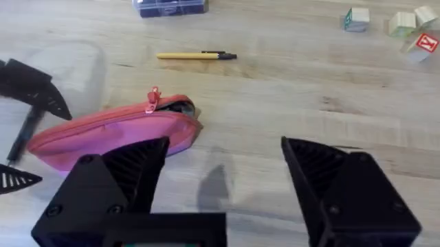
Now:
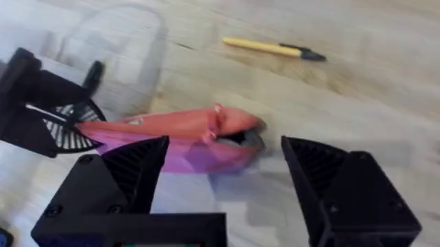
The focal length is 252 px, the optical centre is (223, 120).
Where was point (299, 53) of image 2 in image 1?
[217, 55]
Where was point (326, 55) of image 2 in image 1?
[237, 54]
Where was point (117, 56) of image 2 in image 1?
[63, 83]
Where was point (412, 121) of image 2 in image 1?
[304, 88]
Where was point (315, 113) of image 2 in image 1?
[238, 95]
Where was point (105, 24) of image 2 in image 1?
[48, 59]
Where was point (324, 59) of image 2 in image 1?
[235, 57]
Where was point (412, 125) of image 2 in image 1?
[305, 90]
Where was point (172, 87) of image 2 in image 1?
[118, 99]
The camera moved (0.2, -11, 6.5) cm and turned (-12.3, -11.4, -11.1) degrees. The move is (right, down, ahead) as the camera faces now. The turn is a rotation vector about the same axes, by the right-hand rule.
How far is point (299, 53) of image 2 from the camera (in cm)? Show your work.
In image 1: (217, 55)
Lens distortion: small
Corrected for the turn = (217, 55) rotated by (12.3, 11.4, 11.1) degrees = (289, -4)
Disparity in y = -4 - 53 = -57 px
Pixels from centre = -4 - 120 = -124 px
Depth = (focal length * move down - pixels from centre * move ahead) / disparity = (252 * (-11) - (-124) * 6.5) / (-57) = (-2772 - (-806)) / (-57) = -1966 / (-57) = 34.5 cm
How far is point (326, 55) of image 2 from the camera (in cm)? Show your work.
In image 1: (237, 54)
Lens distortion: small
Corrected for the turn = (237, 54) rotated by (12.3, 11.4, 11.1) degrees = (312, -2)
Disparity in y = -2 - 55 = -57 px
Pixels from centre = -2 - 120 = -122 px
Depth = (focal length * move down - pixels from centre * move ahead) / disparity = (252 * (-11) - (-122) * 6.5) / (-57) = (-2772 - (-793)) / (-57) = -1979 / (-57) = 34.7 cm
